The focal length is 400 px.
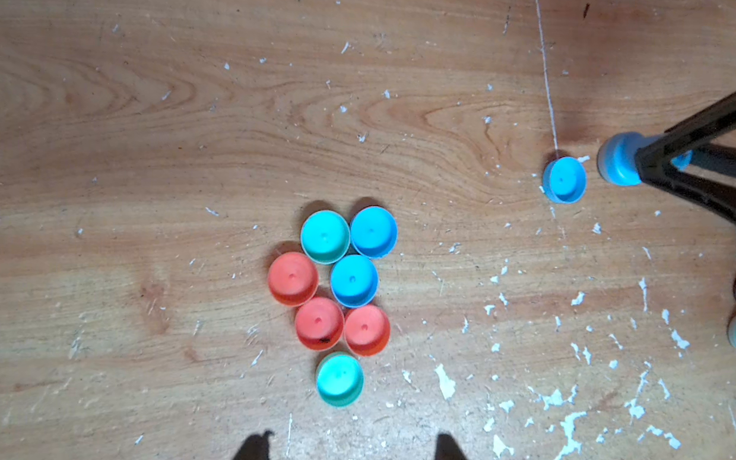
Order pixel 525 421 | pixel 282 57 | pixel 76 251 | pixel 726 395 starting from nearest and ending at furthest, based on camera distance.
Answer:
pixel 76 251 < pixel 282 57 < pixel 525 421 < pixel 726 395

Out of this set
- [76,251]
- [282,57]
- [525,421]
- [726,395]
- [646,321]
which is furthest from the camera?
[726,395]

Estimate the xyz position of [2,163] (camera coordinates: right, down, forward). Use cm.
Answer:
(-16.9, -2.9, 17.4)

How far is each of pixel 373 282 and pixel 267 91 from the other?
0.111m

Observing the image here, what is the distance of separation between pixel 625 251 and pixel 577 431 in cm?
11.4

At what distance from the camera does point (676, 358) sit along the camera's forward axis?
28.8cm

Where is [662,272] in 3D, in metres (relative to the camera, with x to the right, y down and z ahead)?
(0.198, 0.027, 0.284)

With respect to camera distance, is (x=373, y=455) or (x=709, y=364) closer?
(x=373, y=455)

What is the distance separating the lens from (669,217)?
28.5 cm

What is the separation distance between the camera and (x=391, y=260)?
228mm

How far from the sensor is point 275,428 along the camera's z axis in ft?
0.691

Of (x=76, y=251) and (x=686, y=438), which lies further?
(x=686, y=438)

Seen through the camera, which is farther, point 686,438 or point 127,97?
point 686,438

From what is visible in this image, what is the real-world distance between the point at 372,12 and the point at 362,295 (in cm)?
14.8

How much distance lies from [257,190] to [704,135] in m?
0.199

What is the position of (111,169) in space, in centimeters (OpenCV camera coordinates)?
(-12.5, -2.8, 18.7)

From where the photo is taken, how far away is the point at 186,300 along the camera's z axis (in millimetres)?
197

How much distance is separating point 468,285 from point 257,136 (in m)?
0.145

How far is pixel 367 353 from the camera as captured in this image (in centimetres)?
21.9

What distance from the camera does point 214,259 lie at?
0.660 feet

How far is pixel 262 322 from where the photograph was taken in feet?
0.684

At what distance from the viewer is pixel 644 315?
0.280m

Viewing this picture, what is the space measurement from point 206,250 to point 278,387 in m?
0.078
